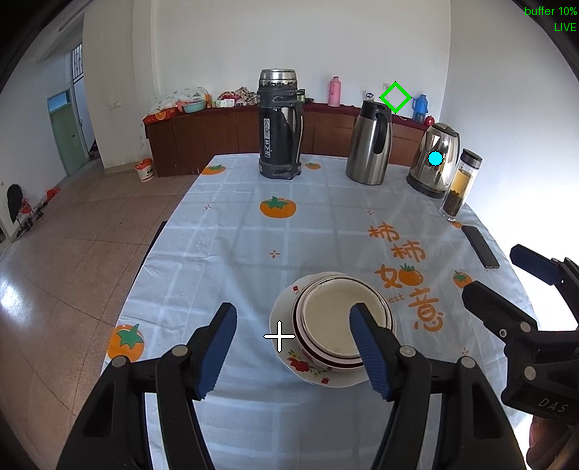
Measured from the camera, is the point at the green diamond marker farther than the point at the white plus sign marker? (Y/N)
Y

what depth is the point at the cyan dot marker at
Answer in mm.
571 mm, roughly.

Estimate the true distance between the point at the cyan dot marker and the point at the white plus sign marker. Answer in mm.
Just about 699 mm.

